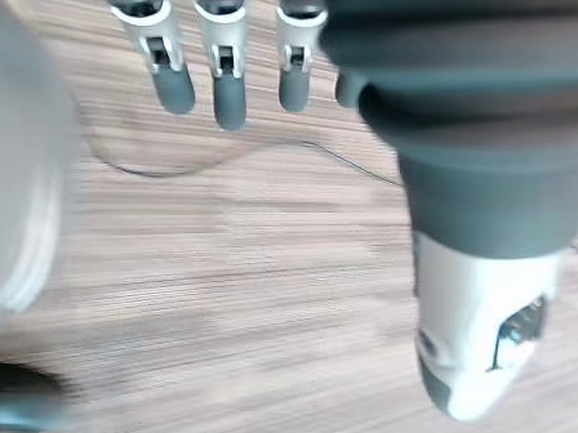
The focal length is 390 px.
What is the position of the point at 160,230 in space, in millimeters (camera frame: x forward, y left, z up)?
(605, 195, -20)

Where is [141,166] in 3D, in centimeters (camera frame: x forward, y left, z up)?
(59.0, 22.1, 7.5)

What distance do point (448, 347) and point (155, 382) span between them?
23.08 inches

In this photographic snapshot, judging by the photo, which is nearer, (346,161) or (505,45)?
(505,45)

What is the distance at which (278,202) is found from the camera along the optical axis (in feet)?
2.26

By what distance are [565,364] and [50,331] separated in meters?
1.21

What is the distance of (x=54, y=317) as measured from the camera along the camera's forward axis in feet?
1.79

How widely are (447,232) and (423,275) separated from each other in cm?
1.4

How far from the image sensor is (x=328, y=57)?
0.195 feet

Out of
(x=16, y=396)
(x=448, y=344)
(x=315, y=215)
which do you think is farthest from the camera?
(x=315, y=215)

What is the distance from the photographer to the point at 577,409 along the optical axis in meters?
1.09

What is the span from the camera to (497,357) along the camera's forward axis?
0.369ft

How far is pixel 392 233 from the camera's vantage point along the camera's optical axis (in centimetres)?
80.3

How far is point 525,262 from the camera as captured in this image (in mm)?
66

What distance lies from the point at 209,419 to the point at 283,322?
0.604ft

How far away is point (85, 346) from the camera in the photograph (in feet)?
1.85

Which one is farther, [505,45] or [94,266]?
[94,266]

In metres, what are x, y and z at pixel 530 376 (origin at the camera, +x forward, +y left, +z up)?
(0.999, -0.605, -0.400)

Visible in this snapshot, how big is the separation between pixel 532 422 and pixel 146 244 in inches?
40.41

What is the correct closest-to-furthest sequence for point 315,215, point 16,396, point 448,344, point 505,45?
point 505,45
point 448,344
point 16,396
point 315,215

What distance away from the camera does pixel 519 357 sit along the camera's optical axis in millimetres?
115

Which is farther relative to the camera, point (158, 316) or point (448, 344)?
point (158, 316)

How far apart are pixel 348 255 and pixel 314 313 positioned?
127 millimetres
